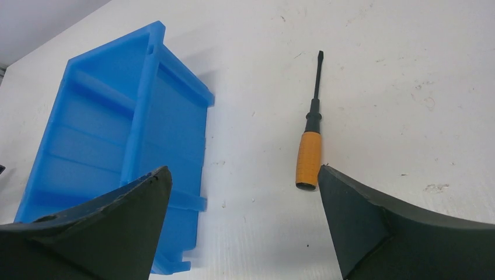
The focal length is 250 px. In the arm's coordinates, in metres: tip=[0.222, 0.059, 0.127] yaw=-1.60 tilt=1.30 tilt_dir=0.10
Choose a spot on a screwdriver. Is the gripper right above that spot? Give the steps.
Screwdriver: at (310, 146)
Spot straight below the gripper: (296, 200)
Offset right in the picture ≈ 0.022 m
Offset up in the picture ≈ 0.048 m
Picture right, in the arm's axes = (cos(yaw), sin(yaw)) = (cos(-1.60), sin(-1.60)) = (-0.029, -1.000)
Picture up, in the arm's axes = (-sin(yaw), cos(yaw)) = (1.000, -0.029)
Move = offset right × picture right + offset up × picture up = 0.022 × (-0.029, -1.000) + 0.048 × (1.000, -0.029) = (0.047, -0.023) m
Target = tip + move = (0.222, 0.059) + (0.047, -0.023) = (0.269, 0.036) m
Distance to move = √(0.047² + (-0.023)²) = 0.052 m
Lined up (within 0.02 m)? 0.052 ≥ 0.02, so no
